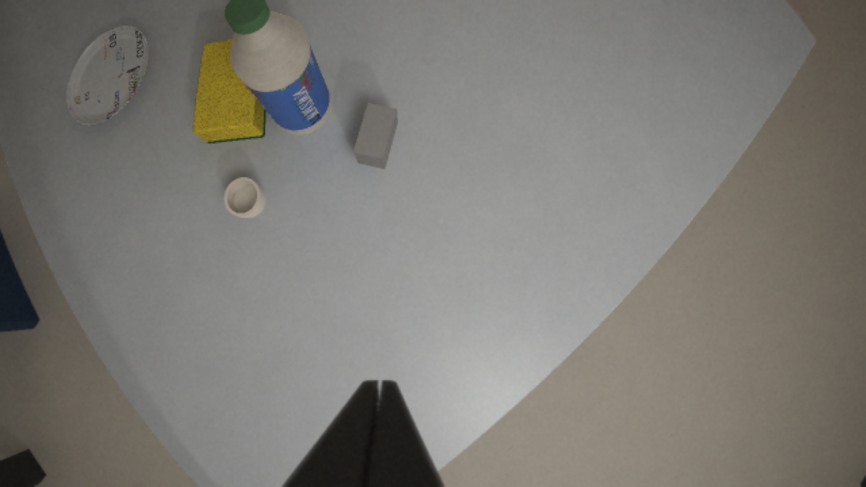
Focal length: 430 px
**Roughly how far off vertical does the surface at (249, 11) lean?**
89 degrees

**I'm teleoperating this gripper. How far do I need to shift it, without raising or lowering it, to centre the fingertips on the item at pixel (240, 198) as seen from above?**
19.1 cm

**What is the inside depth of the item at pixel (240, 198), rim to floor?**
1.7 cm

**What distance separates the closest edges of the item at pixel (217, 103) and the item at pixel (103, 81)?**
9.4 cm

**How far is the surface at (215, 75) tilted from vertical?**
90 degrees

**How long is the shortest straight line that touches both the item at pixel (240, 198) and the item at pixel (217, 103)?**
4.7 cm

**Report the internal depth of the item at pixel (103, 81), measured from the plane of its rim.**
0.9 cm

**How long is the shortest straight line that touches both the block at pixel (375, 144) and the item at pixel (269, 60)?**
4.4 cm

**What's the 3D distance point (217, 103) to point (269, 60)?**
14.0 cm

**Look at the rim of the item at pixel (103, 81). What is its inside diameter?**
13.8 cm

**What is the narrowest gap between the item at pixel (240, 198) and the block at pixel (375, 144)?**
10.0 cm

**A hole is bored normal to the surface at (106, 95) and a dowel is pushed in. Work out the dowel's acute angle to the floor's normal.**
0 degrees

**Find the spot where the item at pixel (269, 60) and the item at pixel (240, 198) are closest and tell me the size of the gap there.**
6.2 cm

